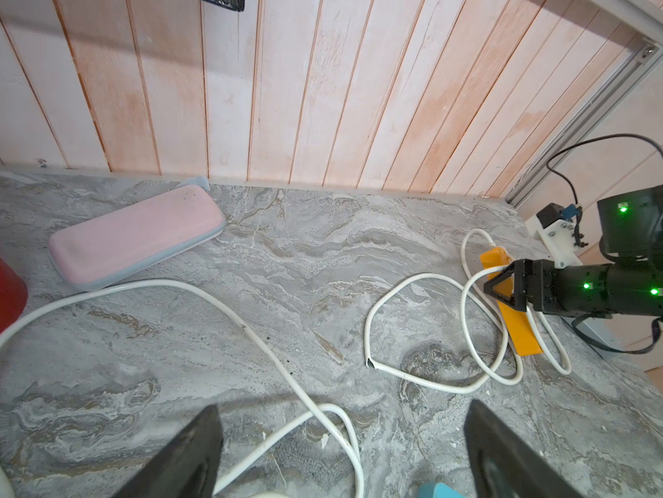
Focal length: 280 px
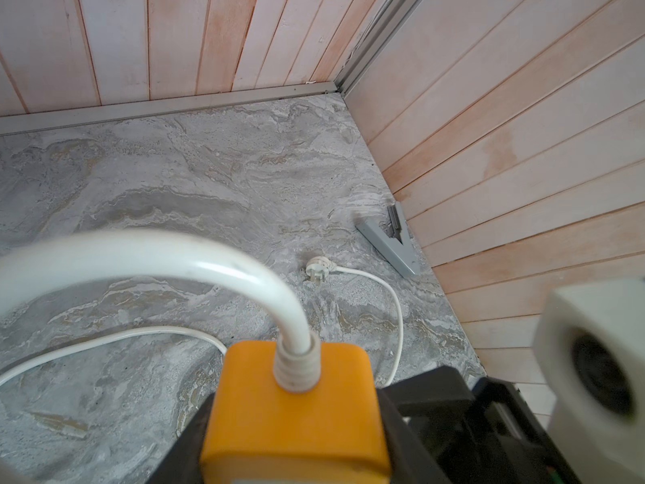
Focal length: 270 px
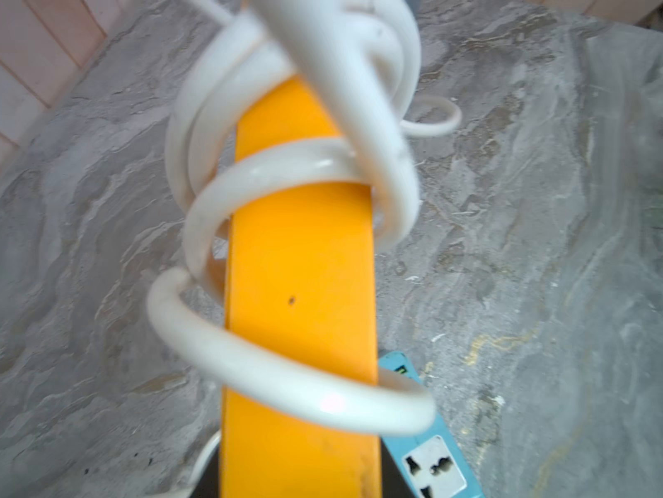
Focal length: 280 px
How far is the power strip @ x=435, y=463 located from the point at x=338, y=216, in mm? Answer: Around 219 millimeters.
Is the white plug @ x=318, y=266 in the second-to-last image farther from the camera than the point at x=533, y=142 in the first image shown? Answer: No.
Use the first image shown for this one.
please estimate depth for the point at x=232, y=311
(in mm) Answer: Around 322 millimeters.
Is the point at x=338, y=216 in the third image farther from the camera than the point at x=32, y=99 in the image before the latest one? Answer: No.
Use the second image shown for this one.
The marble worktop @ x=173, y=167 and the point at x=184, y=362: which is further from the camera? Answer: The marble worktop @ x=173, y=167.
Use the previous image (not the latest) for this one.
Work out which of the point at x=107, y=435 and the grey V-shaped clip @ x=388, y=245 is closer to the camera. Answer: The point at x=107, y=435.
